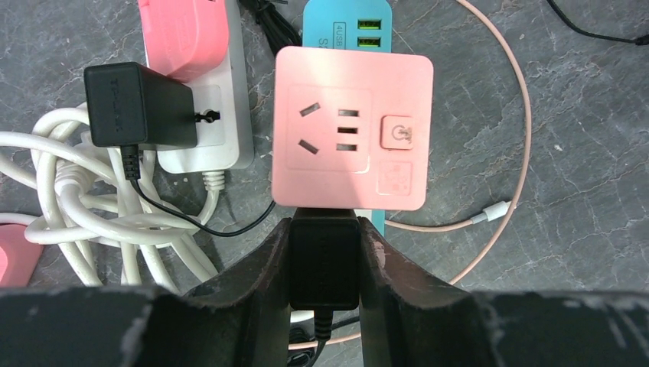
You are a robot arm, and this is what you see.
> To tow the pink cube adapter seen at (19, 251) over to the white power strip seen at (223, 151), which way should the robot drag it, right or left?
right
> From the viewpoint of someone looking back toward the camera, is the pink adaptor seen at (354, 95) left of the white power strip seen at (223, 151)?
yes
> Suppose a tracker confused the two and placed the teal power strip seen at (347, 24) at the pink cube adapter seen at (19, 251)'s location. In the image, is its error toward the right or left?
left
> With only the camera's flash as light, would the pink adaptor seen at (354, 95) receive less flash light than the white power strip seen at (223, 151)?
no
> If a portrait-mode effect kept the foreground crisp and blurred the background, which of the pink adaptor seen at (354, 95) or the white power strip seen at (223, 151) would end up sharper?
the pink adaptor
